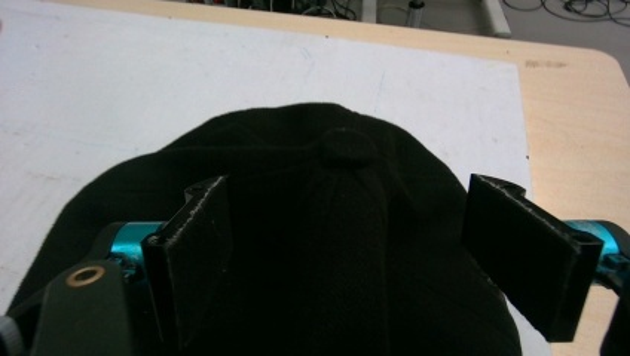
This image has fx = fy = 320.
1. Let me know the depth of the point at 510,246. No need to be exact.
8 cm.
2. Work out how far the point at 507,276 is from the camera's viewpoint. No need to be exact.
8 cm.
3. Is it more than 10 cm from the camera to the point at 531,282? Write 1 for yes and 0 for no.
0
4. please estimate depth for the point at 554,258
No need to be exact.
7 cm.
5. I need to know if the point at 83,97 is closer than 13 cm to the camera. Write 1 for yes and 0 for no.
0
